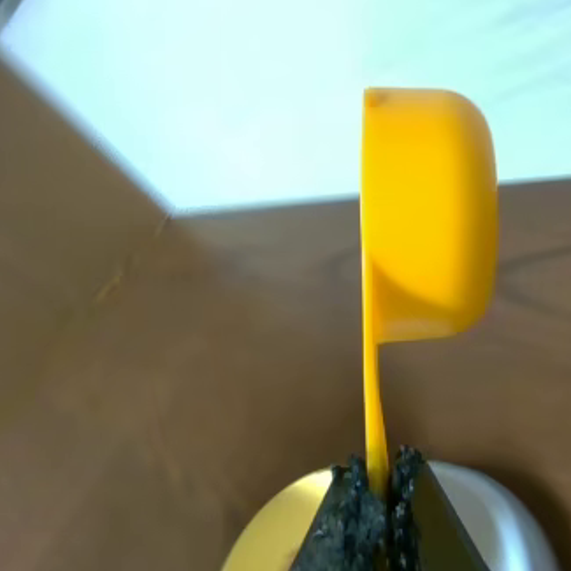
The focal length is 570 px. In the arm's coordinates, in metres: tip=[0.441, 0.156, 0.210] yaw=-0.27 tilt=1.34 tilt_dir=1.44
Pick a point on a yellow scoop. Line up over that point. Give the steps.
Yellow scoop: pixel (424, 195)
Going straight down, the gripper lands: below the image
Gap right in the image ≈ 0.025 m
Gap up in the image ≈ 0.051 m
Image right, in the arm's axes = (cos(yaw), sin(yaw)) = (cos(-0.27), sin(-0.27)) = (0.964, -0.267)
Image up, in the arm's axes = (-sin(yaw), cos(yaw)) = (0.267, 0.964)
Move = gap right × image right + gap up × image up = 0.025 × (0.964, -0.267) + 0.051 × (0.267, 0.964) = (0.038, 0.042) m
Goal = tip + move = (0.441, 0.156) + (0.038, 0.042) = (0.479, 0.198) m
Distance to move = √(0.038² + 0.042²) = 0.057 m
Lined up already (within 0.02 m)? 0.057 ≥ 0.02, so no
